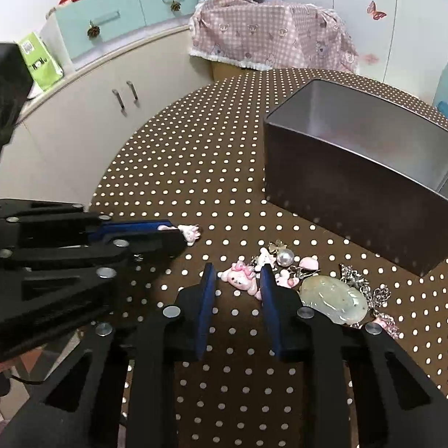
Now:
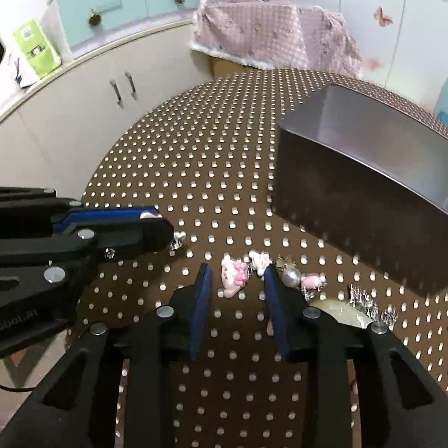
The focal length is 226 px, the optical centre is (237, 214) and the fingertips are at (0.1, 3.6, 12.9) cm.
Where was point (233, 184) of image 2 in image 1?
[230, 178]
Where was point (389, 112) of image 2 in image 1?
[375, 102]
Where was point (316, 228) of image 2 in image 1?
[307, 212]
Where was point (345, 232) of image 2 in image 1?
[336, 215]
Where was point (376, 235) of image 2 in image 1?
[366, 217]
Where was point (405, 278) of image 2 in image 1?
[397, 257]
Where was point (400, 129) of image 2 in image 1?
[387, 117]
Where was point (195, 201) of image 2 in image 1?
[196, 195]
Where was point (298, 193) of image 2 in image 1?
[289, 183]
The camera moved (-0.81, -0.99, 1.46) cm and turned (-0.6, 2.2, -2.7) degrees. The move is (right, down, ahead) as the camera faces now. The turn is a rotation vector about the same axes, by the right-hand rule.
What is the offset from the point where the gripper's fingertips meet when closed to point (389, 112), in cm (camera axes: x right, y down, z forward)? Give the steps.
Match in image 1: (375, 102)
Lens distortion: too large to triangulate
Estimated depth ≈ 12.3 cm
Right of the camera ≈ 11.0 cm
Down from the camera ≈ -7.3 cm
Offset = (right, down, depth) - fingertips = (11.0, -7.3, 12.3) - (0.1, 3.6, 12.9) = (10.9, -10.9, -0.6) cm
Would closing now pinch that exact spot? no
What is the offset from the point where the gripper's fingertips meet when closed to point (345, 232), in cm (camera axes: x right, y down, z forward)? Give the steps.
Match in image 1: (336, 215)
Lens distortion: too large to triangulate
Estimated depth ≈ 12.5 cm
Right of the camera ≈ 6.6 cm
Down from the camera ≈ 1.1 cm
Offset = (right, down, depth) - fingertips = (6.6, 1.1, 12.5) - (0.1, 3.6, 12.9) = (6.5, -2.5, -0.4) cm
Would closing now pinch that exact spot? no
